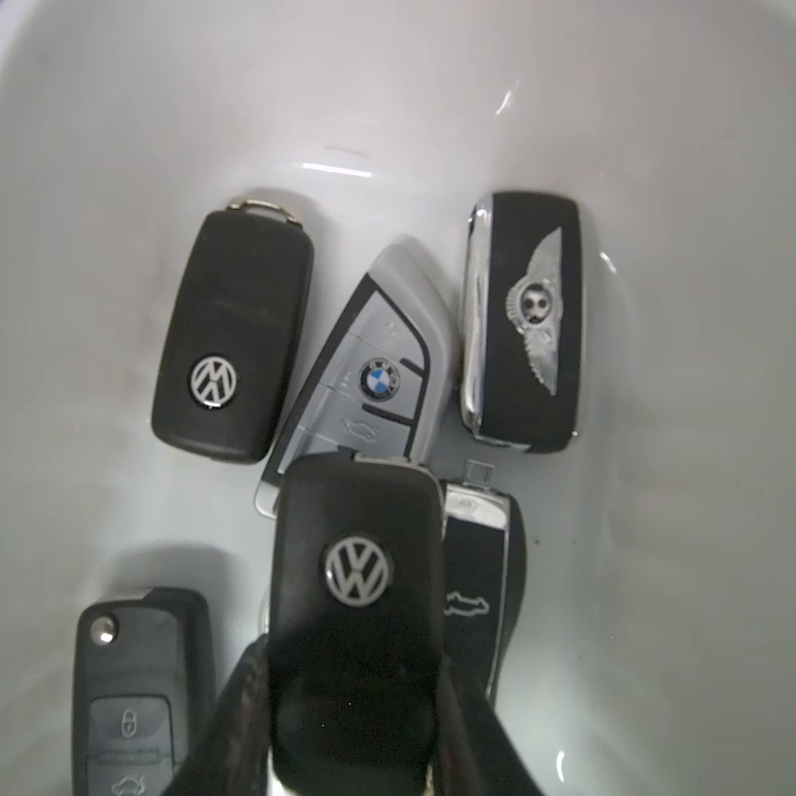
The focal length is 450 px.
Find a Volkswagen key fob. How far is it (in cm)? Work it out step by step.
Location: (356, 552)
Endpoints: (270, 621), (441, 629)
Size in pixels = sqrt((441 - 270)^2 + (629 - 621)^2) = 171 px
Physical size ≈ 3.2 cm
Distance = focal length * physical size / size in pixels = 450 * 3.2 / 171 = 8.4 cm
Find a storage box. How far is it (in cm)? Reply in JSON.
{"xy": [1, 276], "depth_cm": 8.0}
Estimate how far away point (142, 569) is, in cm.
12.9
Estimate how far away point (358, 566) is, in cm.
8.1
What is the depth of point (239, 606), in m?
0.127
